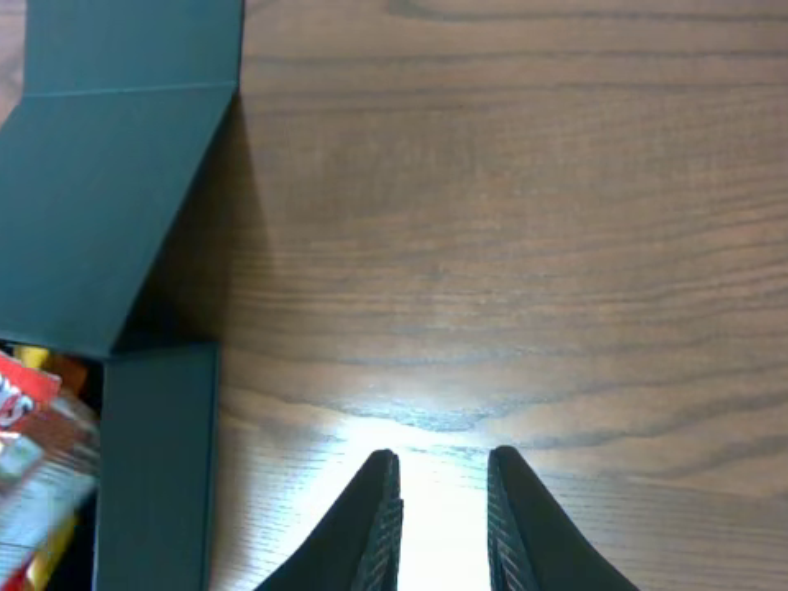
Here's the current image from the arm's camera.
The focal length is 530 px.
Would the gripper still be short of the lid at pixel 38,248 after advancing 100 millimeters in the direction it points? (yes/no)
yes
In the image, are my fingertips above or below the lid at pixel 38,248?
below
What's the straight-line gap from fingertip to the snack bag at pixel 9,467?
297 millimeters
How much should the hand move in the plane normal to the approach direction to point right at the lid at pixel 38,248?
240 millimeters left, then 36 millimeters down
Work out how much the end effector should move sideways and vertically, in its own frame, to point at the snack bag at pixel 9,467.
227 millimeters left, then 129 millimeters down
